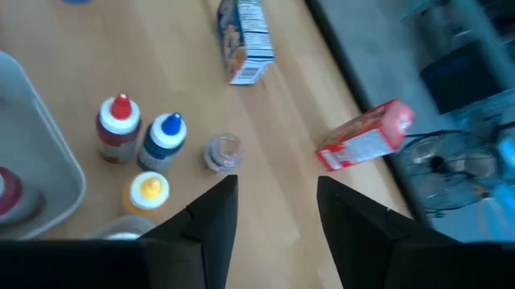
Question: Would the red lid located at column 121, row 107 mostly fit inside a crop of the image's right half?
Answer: no

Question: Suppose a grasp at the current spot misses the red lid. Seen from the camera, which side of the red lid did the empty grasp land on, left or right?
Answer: right

